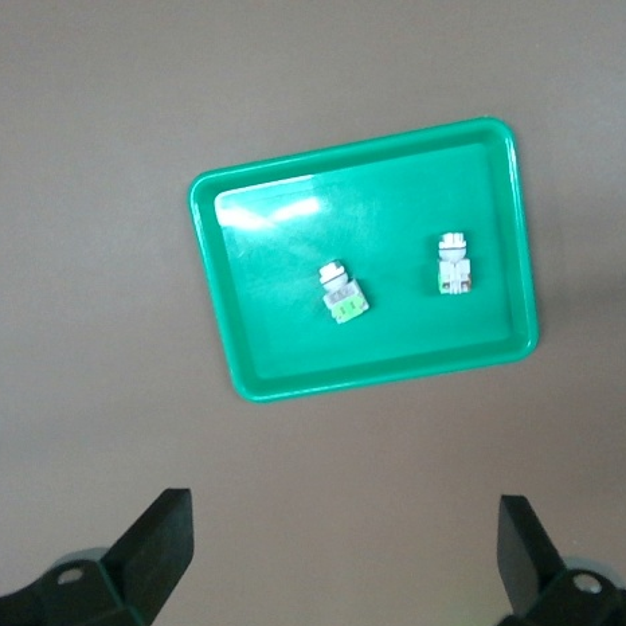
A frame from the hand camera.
### How far to the left or right of where the gripper is pointing is the green tray at (x=281, y=348), in metres? Round it. Return JSON. Use signs: + is left.
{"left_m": 0.10}

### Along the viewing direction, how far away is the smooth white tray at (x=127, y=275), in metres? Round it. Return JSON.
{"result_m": null}

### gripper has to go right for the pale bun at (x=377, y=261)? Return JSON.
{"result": null}

